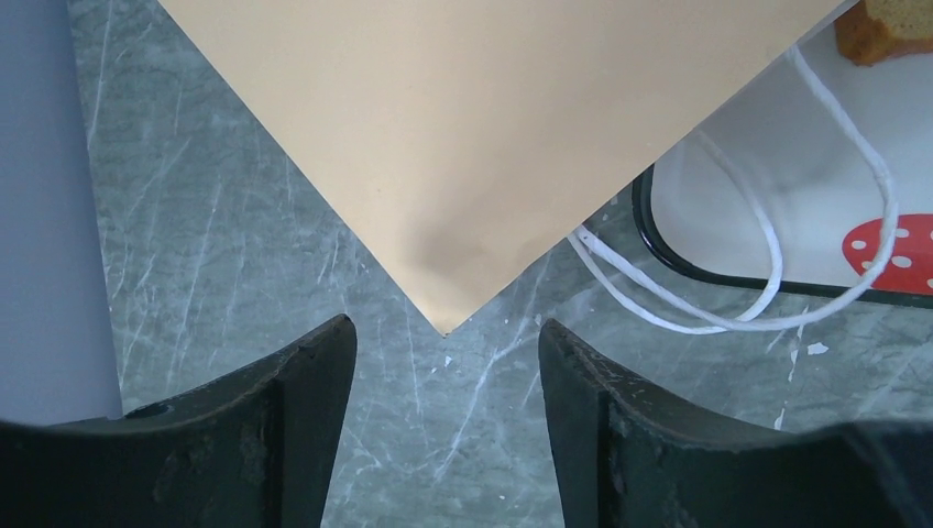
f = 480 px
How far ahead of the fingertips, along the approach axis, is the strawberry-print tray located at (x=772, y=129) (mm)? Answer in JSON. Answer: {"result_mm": 115}
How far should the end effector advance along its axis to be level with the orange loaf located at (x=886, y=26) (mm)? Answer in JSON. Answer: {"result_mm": 114}
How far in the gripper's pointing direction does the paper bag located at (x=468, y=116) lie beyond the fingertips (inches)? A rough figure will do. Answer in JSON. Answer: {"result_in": 2}
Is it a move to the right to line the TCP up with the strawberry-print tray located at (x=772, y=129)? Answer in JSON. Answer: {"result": true}
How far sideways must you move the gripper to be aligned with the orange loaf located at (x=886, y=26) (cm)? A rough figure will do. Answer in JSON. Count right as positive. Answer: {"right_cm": 17}
